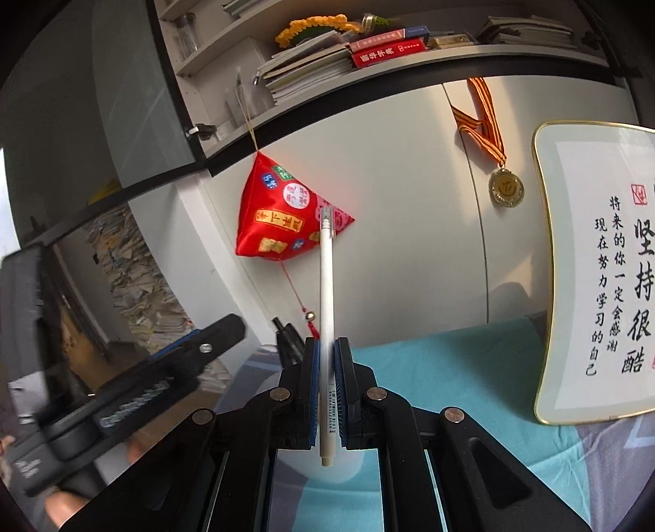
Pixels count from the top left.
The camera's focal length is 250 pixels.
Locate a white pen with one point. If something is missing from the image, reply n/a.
(x=326, y=295)
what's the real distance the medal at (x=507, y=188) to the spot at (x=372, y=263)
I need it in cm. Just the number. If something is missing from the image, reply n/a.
29.3
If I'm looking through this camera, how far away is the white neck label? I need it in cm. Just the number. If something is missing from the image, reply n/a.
n/a
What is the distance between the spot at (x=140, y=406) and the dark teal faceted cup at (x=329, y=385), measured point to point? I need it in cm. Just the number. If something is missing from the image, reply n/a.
n/a
